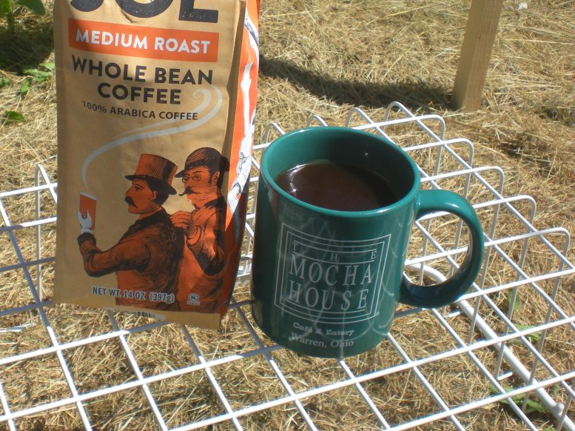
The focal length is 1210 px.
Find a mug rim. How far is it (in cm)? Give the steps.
Position in the image: (341, 212)
Endpoints: (260, 161), (419, 184)
Span in pixels = sqrt((419 - 260)**2 + (184 - 161)**2) = 161 px
True span ~ 8.1 cm
Depth = focal length * true span / span in pixels = 1210 * 8.1 / 161 = 60.9 cm
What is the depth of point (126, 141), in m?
0.621
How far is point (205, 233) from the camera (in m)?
0.639
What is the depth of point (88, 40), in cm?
60.4
